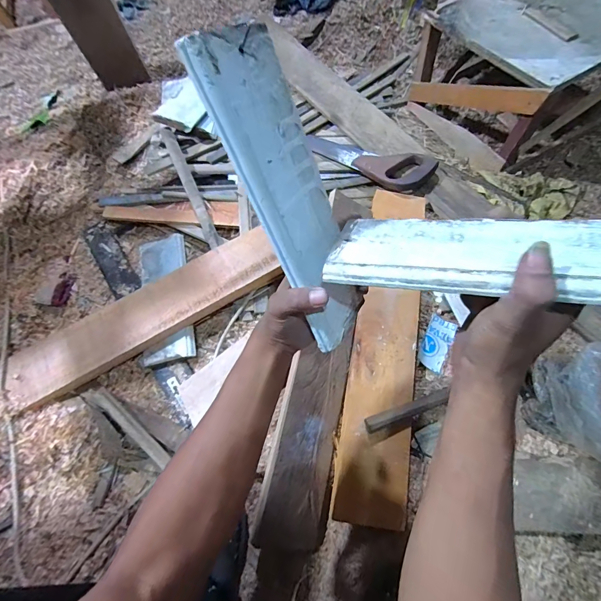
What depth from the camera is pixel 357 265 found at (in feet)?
0.87

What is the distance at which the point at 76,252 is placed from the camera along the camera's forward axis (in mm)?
701

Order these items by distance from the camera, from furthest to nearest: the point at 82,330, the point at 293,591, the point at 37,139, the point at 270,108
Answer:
the point at 37,139 > the point at 82,330 > the point at 293,591 > the point at 270,108

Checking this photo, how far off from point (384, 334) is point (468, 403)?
0.30 meters

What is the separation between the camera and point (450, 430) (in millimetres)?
267

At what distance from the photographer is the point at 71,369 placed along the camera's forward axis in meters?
0.56

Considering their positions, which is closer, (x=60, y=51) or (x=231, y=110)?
(x=231, y=110)

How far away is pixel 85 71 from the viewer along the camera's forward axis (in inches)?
35.40

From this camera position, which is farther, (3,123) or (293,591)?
(3,123)

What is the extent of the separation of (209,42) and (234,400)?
28.8 centimetres

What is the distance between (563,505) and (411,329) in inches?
12.24

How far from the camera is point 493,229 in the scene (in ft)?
0.86

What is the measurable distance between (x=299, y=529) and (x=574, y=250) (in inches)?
18.76

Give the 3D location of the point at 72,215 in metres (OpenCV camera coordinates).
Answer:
(-0.511, -0.191, 0.739)

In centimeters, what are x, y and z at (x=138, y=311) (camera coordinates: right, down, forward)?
(-28.7, 2.0, 58.2)

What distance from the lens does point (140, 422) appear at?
53.5 centimetres

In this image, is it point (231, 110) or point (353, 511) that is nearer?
point (231, 110)

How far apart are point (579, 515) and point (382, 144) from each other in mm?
725

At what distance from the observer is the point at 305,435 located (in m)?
0.50

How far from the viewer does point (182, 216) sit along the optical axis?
0.72 metres

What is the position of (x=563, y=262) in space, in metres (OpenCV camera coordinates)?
(0.175, -0.025, 0.220)

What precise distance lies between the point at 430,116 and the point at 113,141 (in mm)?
777

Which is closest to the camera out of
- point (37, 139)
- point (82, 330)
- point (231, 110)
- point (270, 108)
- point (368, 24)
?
point (231, 110)
